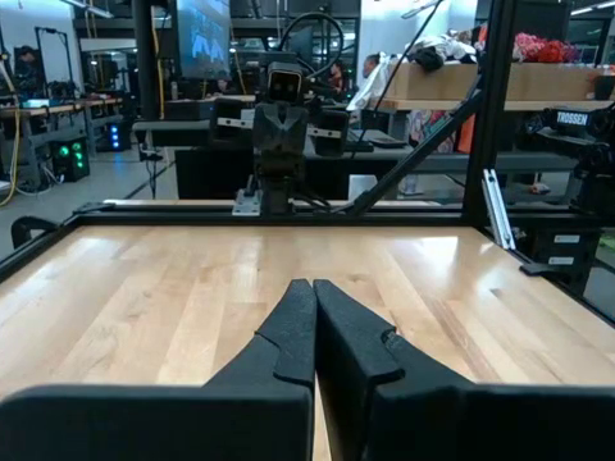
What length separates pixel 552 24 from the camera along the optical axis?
2.630 meters

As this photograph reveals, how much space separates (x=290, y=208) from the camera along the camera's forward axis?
2.599ft

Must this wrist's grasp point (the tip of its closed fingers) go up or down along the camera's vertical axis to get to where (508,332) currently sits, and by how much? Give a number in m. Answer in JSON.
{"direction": "down", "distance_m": 0.092}

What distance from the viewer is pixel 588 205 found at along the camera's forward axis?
826mm

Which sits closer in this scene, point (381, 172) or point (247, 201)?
point (247, 201)

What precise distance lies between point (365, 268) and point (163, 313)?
0.294m

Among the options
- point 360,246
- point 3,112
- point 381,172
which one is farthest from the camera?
point 3,112

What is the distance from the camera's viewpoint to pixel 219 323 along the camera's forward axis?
469mm

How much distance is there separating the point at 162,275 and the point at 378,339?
1.812ft

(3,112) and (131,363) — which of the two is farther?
(3,112)

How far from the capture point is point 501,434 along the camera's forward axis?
37mm

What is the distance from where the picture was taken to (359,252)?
0.673 metres

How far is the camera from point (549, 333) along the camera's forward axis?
18.54 inches

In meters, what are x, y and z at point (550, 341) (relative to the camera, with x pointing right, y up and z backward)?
(0.257, -0.118, -0.458)

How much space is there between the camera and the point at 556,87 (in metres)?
2.211

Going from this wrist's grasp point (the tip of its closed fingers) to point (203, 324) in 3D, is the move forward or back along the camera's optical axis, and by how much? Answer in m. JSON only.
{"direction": "forward", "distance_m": 0.355}

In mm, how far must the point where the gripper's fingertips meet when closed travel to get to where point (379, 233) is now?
663

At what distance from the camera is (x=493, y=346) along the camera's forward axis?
447 millimetres

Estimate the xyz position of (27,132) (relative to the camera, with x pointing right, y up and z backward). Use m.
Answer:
(-2.971, 1.043, -4.160)

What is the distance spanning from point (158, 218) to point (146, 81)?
58.2 centimetres

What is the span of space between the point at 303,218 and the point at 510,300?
1.234ft

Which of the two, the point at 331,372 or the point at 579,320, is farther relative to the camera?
the point at 579,320

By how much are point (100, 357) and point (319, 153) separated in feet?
1.311

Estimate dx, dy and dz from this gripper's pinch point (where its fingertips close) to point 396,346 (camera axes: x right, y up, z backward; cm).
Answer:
(1.3, 0.1, 3.9)

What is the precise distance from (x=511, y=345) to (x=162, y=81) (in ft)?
3.779

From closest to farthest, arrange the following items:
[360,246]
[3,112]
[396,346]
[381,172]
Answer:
[396,346]
[360,246]
[381,172]
[3,112]

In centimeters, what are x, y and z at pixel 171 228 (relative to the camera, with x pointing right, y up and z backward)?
(-25.8, 0.4, -76.6)
